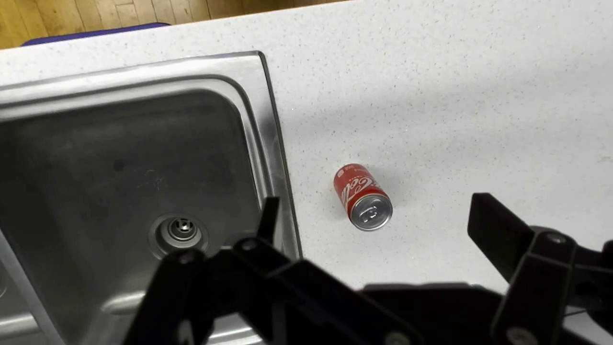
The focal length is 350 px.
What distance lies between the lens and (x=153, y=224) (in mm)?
657

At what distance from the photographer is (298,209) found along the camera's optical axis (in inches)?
21.07

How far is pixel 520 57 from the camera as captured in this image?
1.616 ft

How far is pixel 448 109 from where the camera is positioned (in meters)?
0.507

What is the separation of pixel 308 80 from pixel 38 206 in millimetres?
494

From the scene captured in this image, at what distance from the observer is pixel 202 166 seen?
0.623 metres

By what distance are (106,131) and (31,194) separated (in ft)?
0.511

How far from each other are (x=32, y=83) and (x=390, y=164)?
0.480m

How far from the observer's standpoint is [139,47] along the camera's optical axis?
42.6 cm

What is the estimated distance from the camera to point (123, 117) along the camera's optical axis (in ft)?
1.881

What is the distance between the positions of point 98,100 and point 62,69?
5.1cm

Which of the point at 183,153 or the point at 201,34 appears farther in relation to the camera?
the point at 183,153

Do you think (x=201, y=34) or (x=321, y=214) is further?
(x=321, y=214)

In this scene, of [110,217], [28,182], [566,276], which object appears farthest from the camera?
[110,217]

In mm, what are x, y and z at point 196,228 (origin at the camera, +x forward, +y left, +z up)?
(692, 225, -118)

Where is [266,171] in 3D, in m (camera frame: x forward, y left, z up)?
(0.504, 0.062, -0.004)

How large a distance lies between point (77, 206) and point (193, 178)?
8.22 inches

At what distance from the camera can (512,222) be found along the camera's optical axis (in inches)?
5.10

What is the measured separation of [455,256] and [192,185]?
1.588 ft

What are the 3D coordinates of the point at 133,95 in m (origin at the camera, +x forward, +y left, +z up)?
(0.447, 0.225, 0.094)

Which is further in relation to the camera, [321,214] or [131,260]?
[131,260]

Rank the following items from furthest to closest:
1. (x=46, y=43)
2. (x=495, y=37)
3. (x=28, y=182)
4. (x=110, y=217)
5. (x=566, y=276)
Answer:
(x=110, y=217) > (x=28, y=182) > (x=495, y=37) > (x=46, y=43) > (x=566, y=276)

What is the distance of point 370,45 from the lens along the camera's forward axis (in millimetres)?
460
